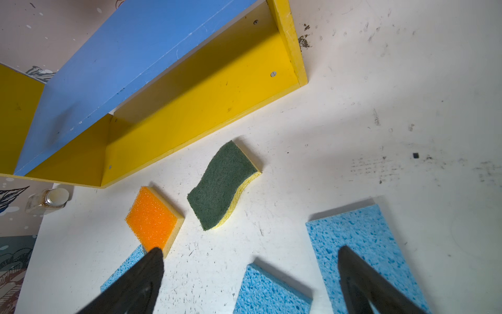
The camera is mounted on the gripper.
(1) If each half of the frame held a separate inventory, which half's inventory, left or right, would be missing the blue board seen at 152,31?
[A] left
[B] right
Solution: [B] right
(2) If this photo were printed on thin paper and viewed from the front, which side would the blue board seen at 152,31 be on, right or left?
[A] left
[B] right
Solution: [A] left
